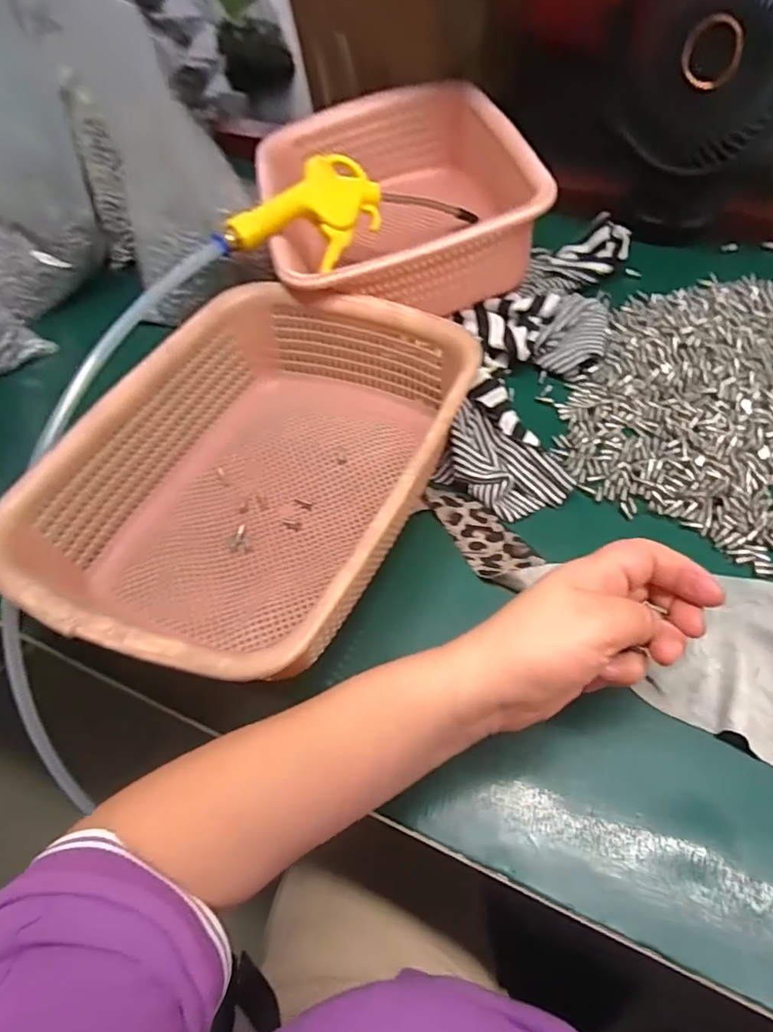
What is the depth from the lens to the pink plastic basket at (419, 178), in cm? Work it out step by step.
Opposite edges: (258, 194), (556, 194)
Real size parallel to the image plane ≈ 26.0 cm
Apparent size = 556 - 258 = 298 px
Focal length ≈ 560 px
Depth = focal length * real size / apparent size = 560 * 26.0 / 298 = 48.9 cm
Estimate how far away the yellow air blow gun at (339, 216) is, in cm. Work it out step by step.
Opposite edges: (223, 239), (478, 219)
Real size parallel to the image plane ≈ 21.4 cm
Apparent size = sqrt((478 - 223)^2 + (239 - 219)^2) = 256 px
Depth = focal length * real size / apparent size = 560 * 21.4 / 256 = 46.8 cm
